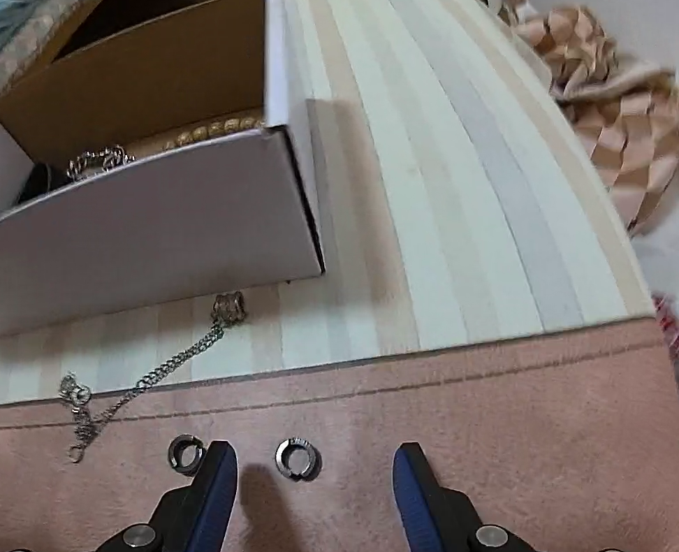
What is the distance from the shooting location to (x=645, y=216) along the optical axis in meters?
0.483

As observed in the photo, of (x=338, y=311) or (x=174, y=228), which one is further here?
(x=338, y=311)

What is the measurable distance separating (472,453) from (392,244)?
0.083 meters

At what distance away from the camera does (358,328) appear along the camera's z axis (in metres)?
0.149

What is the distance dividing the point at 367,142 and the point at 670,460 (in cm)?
18.6

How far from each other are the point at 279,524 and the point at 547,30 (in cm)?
72.9

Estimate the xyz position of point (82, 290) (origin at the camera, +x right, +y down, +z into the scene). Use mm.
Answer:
(-101, 2, 148)

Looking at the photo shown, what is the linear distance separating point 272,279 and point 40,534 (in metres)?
0.142

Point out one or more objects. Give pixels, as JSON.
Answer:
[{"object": "thin silver chain", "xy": [171, 368]}]

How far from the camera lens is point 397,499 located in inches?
4.37

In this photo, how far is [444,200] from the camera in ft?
0.577

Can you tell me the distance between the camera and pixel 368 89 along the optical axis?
223 mm

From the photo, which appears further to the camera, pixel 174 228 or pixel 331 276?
pixel 331 276

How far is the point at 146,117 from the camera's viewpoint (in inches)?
8.47

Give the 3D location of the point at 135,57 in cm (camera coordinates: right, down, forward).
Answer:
(-10.1, -11.7, 18.4)

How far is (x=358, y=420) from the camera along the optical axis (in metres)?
0.132

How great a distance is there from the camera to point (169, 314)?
16.2 cm

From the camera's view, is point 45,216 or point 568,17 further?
point 568,17
